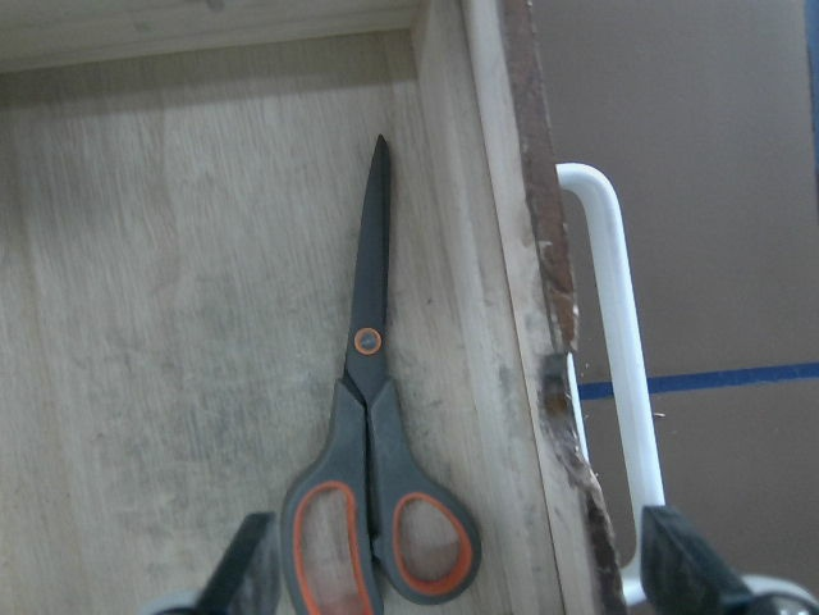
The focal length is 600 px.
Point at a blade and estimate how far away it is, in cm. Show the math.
Location: (365, 368)
Edge pixels: (365, 400), (371, 162)
Apparent size = √((371 − 365)² + (400 − 162)²) = 238 px
Real size ≈ 9.1 cm
Depth = focal length × real size / apparent size = 600 × 9.1 / 238 = 22.9 cm
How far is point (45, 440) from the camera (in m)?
0.22
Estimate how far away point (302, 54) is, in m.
0.23
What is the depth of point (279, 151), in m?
0.23
